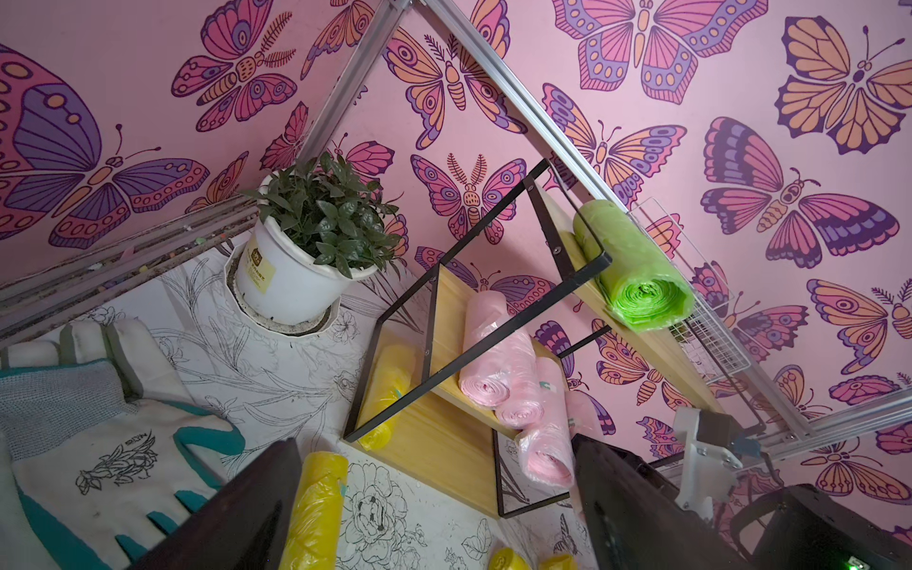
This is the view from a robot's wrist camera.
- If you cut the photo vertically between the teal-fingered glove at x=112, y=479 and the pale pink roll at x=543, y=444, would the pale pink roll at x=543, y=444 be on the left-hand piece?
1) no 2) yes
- 1)
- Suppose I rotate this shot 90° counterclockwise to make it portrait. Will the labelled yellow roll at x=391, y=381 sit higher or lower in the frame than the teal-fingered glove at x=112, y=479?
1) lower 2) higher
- 2)
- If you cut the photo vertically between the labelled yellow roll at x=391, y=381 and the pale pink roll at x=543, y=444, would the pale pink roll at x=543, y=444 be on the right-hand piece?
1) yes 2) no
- 1)
